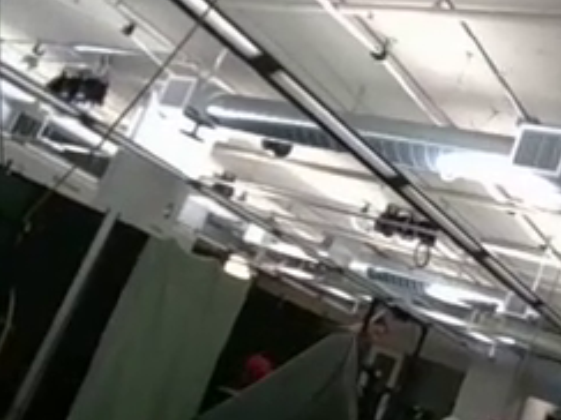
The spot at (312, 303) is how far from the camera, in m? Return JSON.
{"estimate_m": 5.55}
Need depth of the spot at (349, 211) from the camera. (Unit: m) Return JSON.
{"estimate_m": 5.63}
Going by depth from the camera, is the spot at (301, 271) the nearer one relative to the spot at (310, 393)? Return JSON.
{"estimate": false}
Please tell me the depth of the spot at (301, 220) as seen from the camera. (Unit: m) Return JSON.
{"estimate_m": 5.68}
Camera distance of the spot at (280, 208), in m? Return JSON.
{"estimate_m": 5.74}
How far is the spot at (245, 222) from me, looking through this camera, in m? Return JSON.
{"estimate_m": 5.76}
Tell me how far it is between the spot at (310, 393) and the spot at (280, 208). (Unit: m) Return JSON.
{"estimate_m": 5.65}
